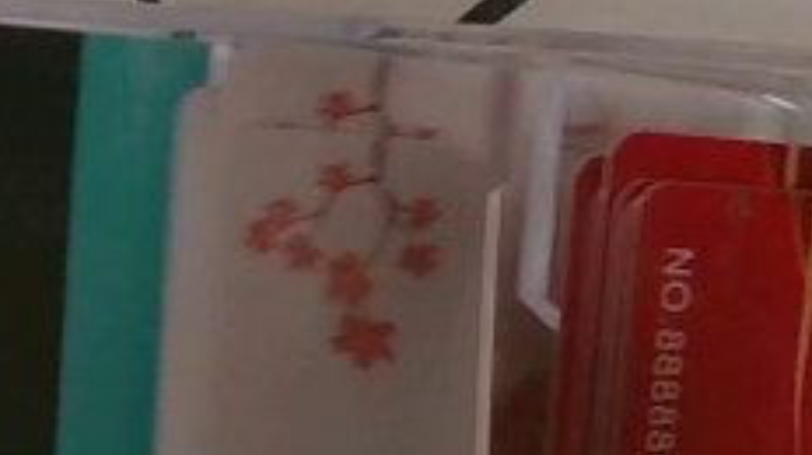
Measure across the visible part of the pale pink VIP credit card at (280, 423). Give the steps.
Real size ≈ 3.1 cm
Edge pixels: (158, 415), (483, 437)
Apparent size = √((483 - 158)² + (437 - 415)²) = 326 px
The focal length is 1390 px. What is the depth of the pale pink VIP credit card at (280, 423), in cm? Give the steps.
Distance from the camera = focal length × real size / apparent size = 1390 × 3.1 / 326 = 13.2 cm
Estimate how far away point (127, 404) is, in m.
0.14
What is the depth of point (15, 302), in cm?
13.8
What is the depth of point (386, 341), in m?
0.13
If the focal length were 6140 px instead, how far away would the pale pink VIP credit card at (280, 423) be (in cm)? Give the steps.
Distance from the camera = focal length × real size / apparent size = 6140 × 3.1 / 326 = 58.4 cm
